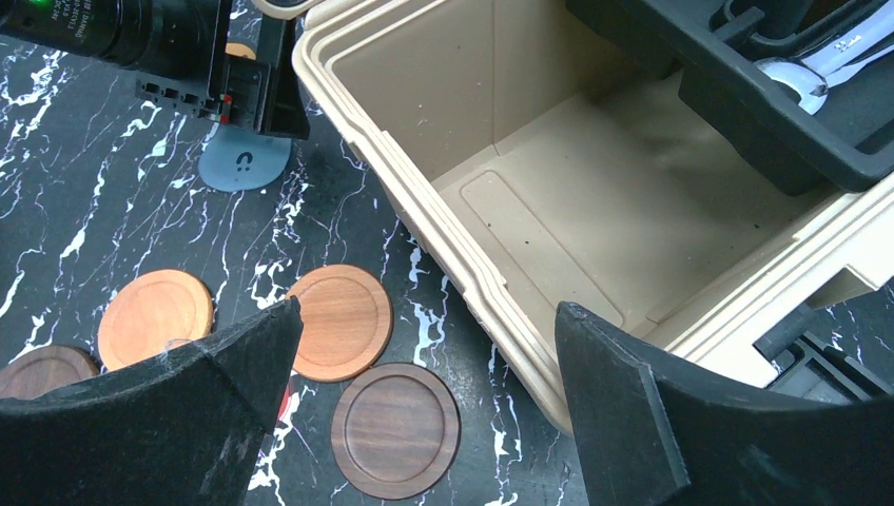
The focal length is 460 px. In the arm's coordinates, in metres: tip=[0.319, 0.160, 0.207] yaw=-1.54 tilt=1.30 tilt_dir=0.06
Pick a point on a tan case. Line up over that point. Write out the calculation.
Tan case: at (576, 195)
Where the gripper would land: (462, 394)
Offset right in the picture ≈ 0.097 m
Offset up in the picture ≈ 0.152 m
Picture right, in the arm's axes = (cos(yaw), sin(yaw)) = (cos(-1.54), sin(-1.54)) = (0.031, -1.000)
Picture up, in the arm's axes = (-sin(yaw), cos(yaw)) = (1.000, 0.031)
Move = offset right × picture right + offset up × picture up = 0.097 × (0.031, -1.000) + 0.152 × (1.000, 0.031) = (0.155, -0.092) m
New position = tip + move = (0.319, 0.160) + (0.155, -0.092) = (0.474, 0.068) m
Distance to move = √(0.155² + (-0.092)²) = 0.180 m
Lined up before moving (within 0.02 m)? 0.180 ≥ 0.02, so no
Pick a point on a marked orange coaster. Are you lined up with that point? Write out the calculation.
Marked orange coaster: at (346, 305)
Where the gripper would land: (462, 394)
Offset right in the picture ≈ -0.087 m
Offset up in the picture ≈ 0.067 m
Picture right, in the arm's axes = (cos(yaw), sin(yaw)) = (cos(-1.54), sin(-1.54)) = (0.031, -1.000)
Picture up, in the arm's axes = (-sin(yaw), cos(yaw)) = (1.000, 0.031)
Move = offset right × picture right + offset up × picture up = -0.087 × (0.031, -1.000) + 0.067 × (1.000, 0.031) = (0.064, 0.089) m
New position = tip + move = (0.319, 0.160) + (0.064, 0.089) = (0.383, 0.249) m
Distance to move = √(0.064² + 0.089²) = 0.110 m
Lined up (within 0.02 m)? 0.110 ≥ 0.02, so no
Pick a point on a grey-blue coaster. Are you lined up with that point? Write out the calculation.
Grey-blue coaster: at (244, 160)
Where the gripper would land: (462, 394)
Offset right in the picture ≈ -0.194 m
Offset up in the picture ≈ 0.208 m
Picture right, in the arm's axes = (cos(yaw), sin(yaw)) = (cos(-1.54), sin(-1.54)) = (0.031, -1.000)
Picture up, in the arm's axes = (-sin(yaw), cos(yaw)) = (1.000, 0.031)
Move = offset right × picture right + offset up × picture up = -0.194 × (0.031, -1.000) + 0.208 × (1.000, 0.031) = (0.202, 0.200) m
New position = tip + move = (0.319, 0.160) + (0.202, 0.200) = (0.521, 0.360) m
Distance to move = √(0.202² + 0.200²) = 0.284 m
Lined up (within 0.02 m)? 0.284 ≥ 0.02, so no
